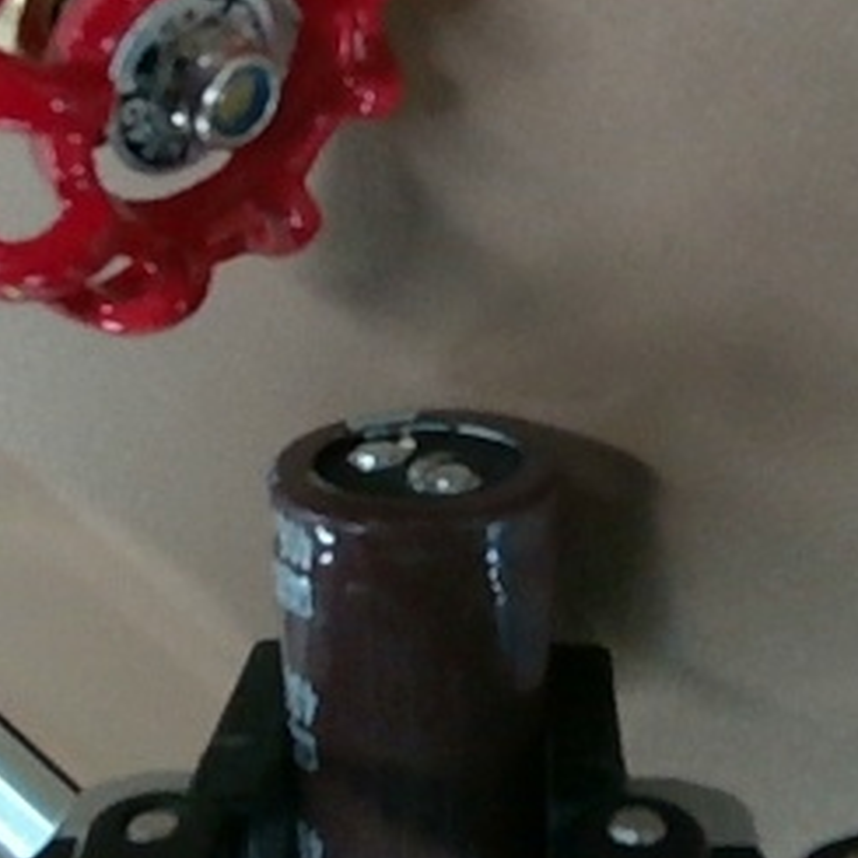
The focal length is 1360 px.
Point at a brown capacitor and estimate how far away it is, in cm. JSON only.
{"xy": [411, 520], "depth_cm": 12.5}
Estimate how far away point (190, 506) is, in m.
0.173
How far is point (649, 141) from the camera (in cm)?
13.2
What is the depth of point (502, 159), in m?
0.138
